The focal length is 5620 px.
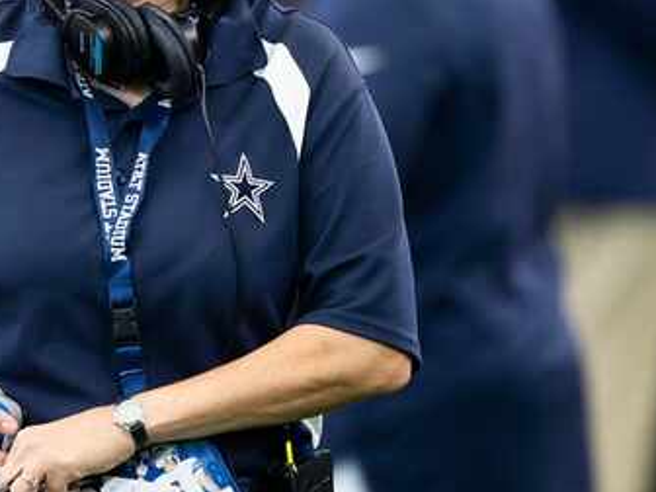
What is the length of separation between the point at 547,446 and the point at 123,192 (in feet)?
9.90

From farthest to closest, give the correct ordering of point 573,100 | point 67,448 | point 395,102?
point 573,100, point 395,102, point 67,448

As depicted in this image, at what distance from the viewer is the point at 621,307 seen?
14.1 meters

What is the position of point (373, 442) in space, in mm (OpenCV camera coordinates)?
(75, 321, 9194)

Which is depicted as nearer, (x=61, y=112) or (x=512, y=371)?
(x=61, y=112)

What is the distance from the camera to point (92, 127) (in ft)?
20.5

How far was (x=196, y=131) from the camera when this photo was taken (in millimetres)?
6290

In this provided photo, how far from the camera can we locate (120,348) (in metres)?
6.23

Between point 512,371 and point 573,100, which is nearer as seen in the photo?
point 512,371

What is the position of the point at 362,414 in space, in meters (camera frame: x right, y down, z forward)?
(0.06, 0.28, 9.21)

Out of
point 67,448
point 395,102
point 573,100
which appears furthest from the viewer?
point 573,100

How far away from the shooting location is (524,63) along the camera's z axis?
9301mm

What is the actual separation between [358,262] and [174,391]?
31cm

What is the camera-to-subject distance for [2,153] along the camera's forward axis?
6.28m

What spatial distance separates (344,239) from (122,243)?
297mm

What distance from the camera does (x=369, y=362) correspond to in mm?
6312

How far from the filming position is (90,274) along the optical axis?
6192 millimetres

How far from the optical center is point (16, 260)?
6.21 meters

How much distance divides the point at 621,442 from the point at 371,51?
16.9 ft

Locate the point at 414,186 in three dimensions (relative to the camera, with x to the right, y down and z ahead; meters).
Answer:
(0.14, -0.10, 9.17)

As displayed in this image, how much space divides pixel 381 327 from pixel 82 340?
0.34 meters

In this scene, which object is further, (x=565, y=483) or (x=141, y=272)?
(x=565, y=483)

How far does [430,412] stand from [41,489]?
3077mm
